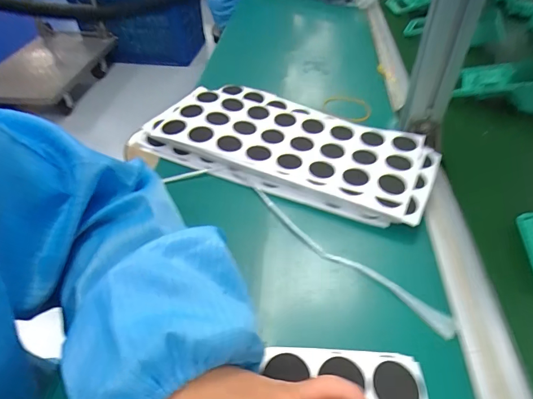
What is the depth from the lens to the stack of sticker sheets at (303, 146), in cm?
43.5
